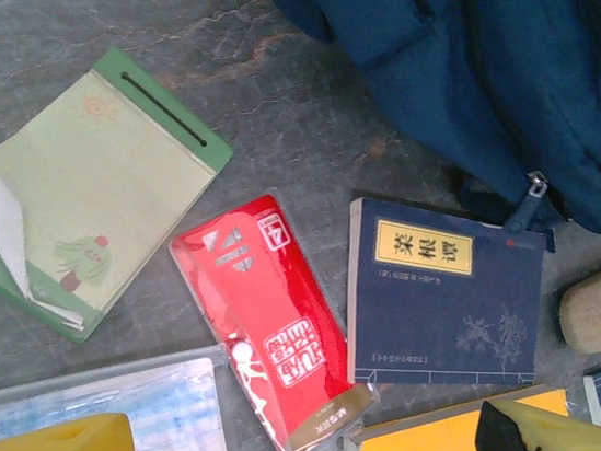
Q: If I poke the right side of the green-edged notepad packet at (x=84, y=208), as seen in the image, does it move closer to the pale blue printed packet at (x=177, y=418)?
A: no
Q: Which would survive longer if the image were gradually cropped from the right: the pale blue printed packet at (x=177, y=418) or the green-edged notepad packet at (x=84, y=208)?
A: the green-edged notepad packet
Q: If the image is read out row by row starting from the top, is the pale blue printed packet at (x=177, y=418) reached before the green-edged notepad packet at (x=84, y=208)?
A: no
